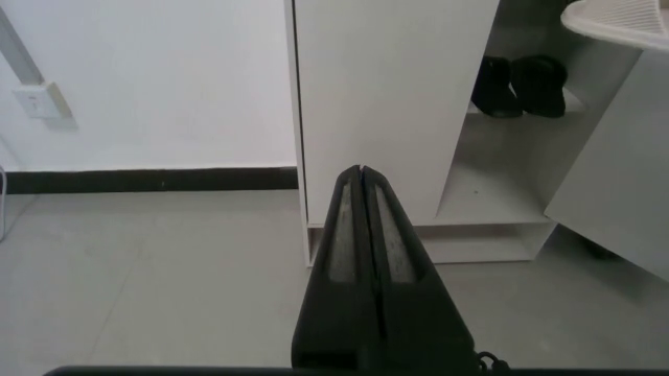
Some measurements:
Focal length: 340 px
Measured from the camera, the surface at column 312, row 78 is 44.6cm away.
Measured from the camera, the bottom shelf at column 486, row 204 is 71.5cm away.
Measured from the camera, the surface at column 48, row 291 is 71.1cm away.
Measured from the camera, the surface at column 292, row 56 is 41.9cm away.
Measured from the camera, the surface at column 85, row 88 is 74.0cm away.
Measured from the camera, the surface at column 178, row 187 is 92.1cm away.
